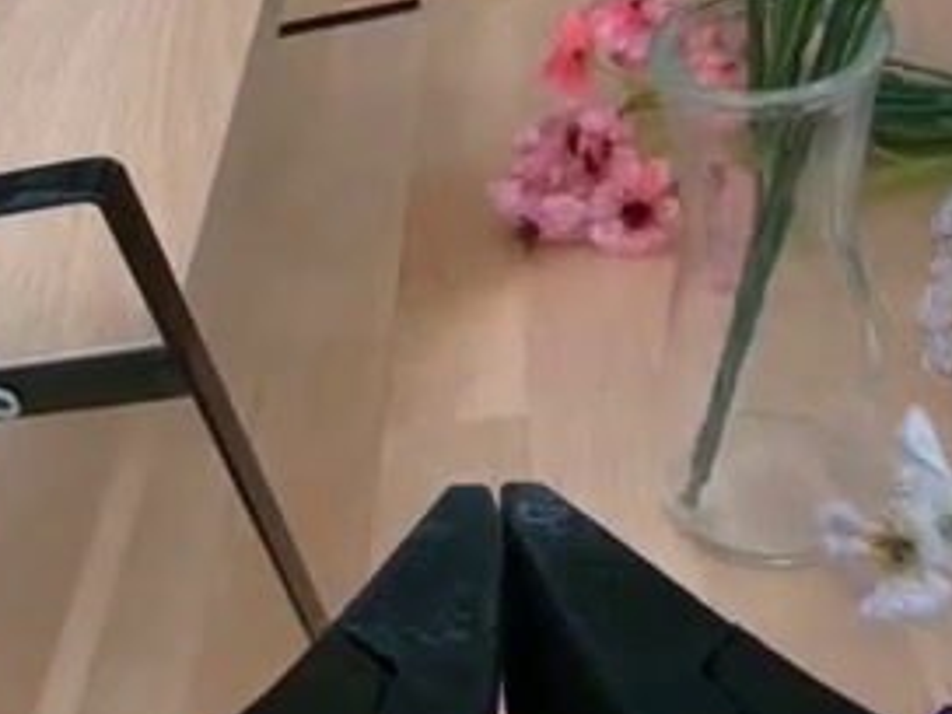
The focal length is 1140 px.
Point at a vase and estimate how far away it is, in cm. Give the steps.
Location: (775, 379)
Opposite edges: (675, 283), (867, 279)
Size in the image = sqrt((867 - 675)^2 + (283 - 279)^2) = 192 px
Real size: about 4.3 cm
Depth = focal length * real size / size in the image = 1140 * 4.3 / 192 = 25.5 cm
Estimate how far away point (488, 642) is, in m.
0.074
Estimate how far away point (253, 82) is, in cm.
26.5
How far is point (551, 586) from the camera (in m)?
0.082
